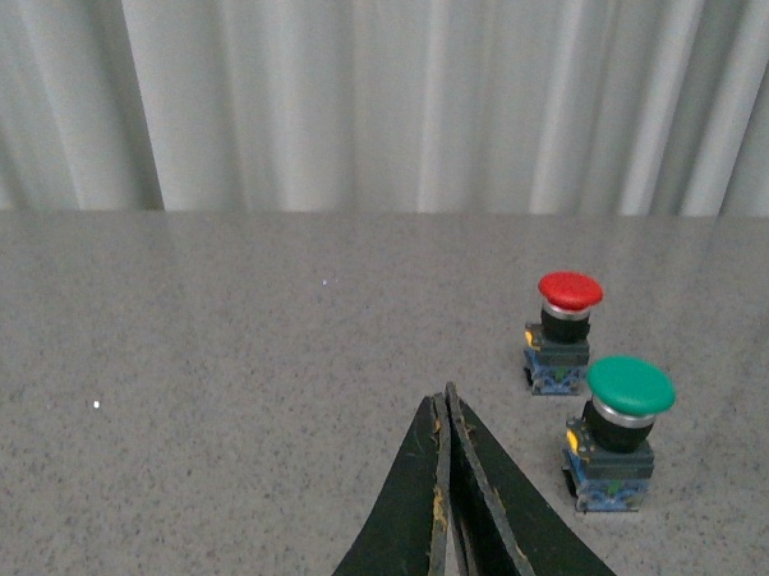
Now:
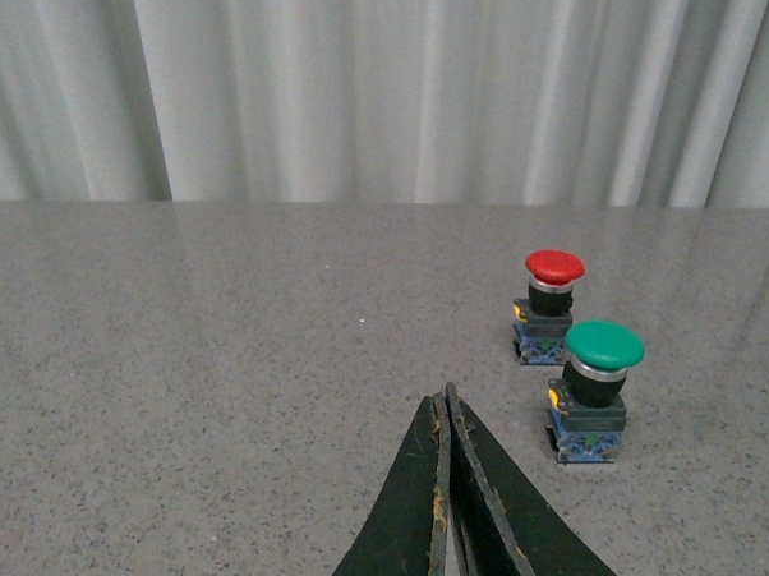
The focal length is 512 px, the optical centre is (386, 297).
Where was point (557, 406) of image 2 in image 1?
[577, 451]
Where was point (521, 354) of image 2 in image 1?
[533, 383]
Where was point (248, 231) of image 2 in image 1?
[242, 243]
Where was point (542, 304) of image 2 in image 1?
[556, 331]
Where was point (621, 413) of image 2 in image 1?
[648, 459]
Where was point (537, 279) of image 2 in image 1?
[551, 304]
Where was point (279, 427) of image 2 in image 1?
[270, 469]
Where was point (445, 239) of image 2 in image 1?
[448, 252]
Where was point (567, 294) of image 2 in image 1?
[584, 321]
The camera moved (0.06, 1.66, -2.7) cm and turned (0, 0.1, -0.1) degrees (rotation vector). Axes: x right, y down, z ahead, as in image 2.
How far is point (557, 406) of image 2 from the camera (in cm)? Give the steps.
In image 1: (577, 451)
Lens distortion: small
With the camera's turn undone = (577, 451) rotated by (0, -0.1, 0.1) degrees = (576, 451)
Parallax in y = 451 - 406 = 45 px
Pixels from centre = 451 - 297 = 154 px
Depth = (focal length * move down - pixels from centre * move ahead) / parallax = (512 * 1.66 - 154 * (-2.7)) / 45 = (849.92 - (-415.8)) / 45 = 1265.72 / 45 = 28.1 cm
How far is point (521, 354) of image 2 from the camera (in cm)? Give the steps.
In image 1: (533, 383)
Lens distortion: small
With the camera's turn undone = (533, 383) rotated by (0, -0.1, 0.1) degrees = (532, 383)
Parallax in y = 383 - 354 = 29 px
Pixels from centre = 383 - 297 = 86 px
Depth = (focal length * move down - pixels from centre * move ahead) / parallax = (512 * 1.66 - 86 * (-2.7)) / 29 = (849.92 - (-232.2)) / 29 = 1082.12 / 29 = 37.3 cm
